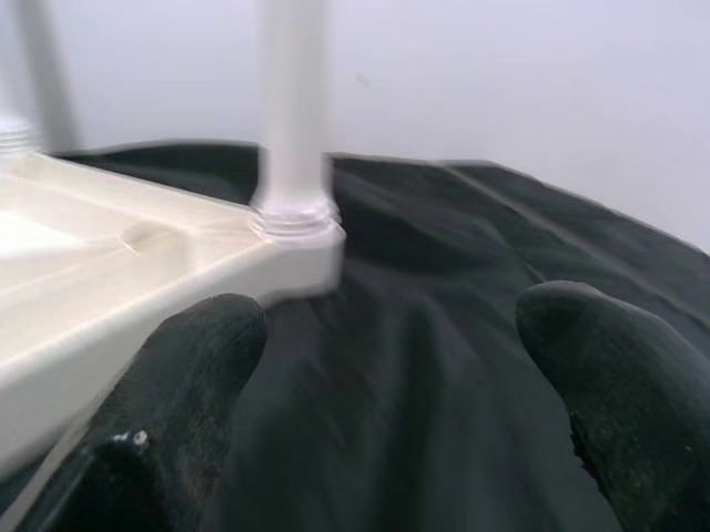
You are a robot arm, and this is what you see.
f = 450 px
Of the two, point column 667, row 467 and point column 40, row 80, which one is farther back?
Point column 40, row 80.
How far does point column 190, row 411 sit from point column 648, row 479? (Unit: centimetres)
Around 6.7 centimetres, point to point.
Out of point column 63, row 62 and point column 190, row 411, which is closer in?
Point column 190, row 411 is the nearer one.
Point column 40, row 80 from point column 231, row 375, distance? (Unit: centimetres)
Somewhere around 49.7 centimetres.
